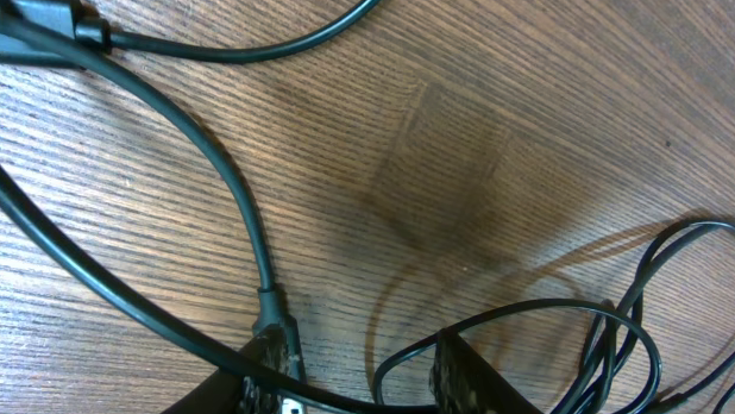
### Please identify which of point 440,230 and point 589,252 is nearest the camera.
point 440,230

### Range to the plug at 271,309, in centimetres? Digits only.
11.9

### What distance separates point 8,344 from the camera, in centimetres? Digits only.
10.3

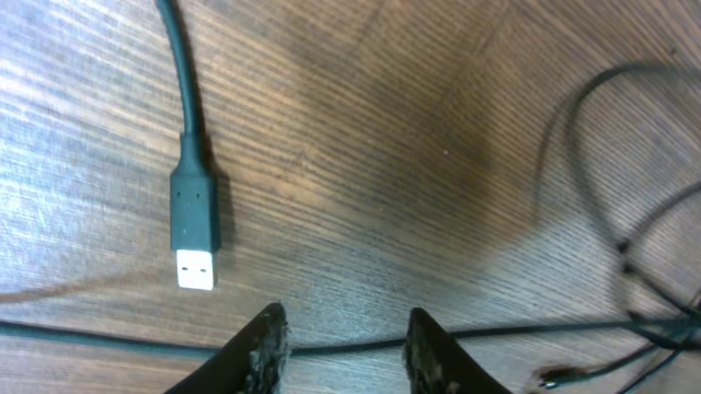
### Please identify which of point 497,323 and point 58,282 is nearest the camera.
point 58,282

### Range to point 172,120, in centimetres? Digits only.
10.6

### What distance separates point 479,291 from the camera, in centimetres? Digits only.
17.5

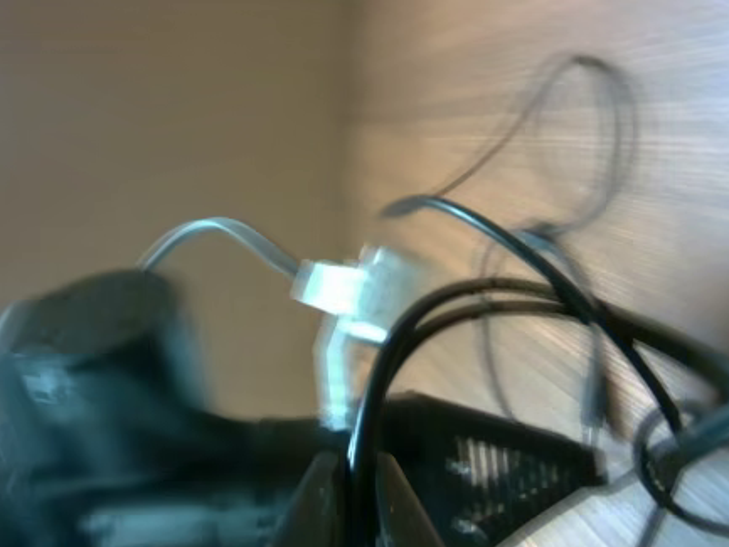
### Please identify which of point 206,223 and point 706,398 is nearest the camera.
point 706,398

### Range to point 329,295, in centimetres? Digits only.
22.6

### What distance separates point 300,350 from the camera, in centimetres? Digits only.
88.9

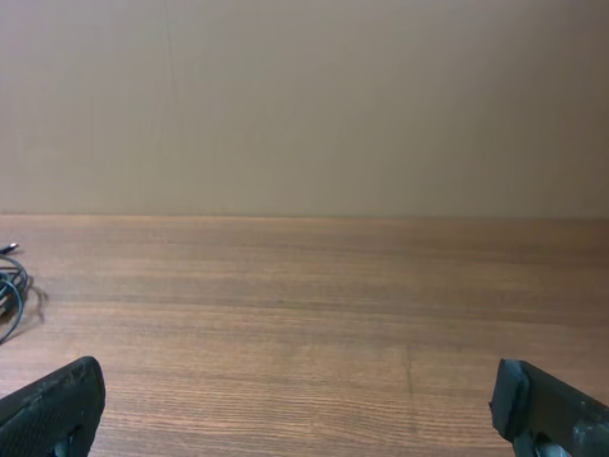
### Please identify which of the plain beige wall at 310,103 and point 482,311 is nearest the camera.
point 482,311

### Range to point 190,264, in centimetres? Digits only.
51.2

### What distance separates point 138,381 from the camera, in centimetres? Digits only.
34.1

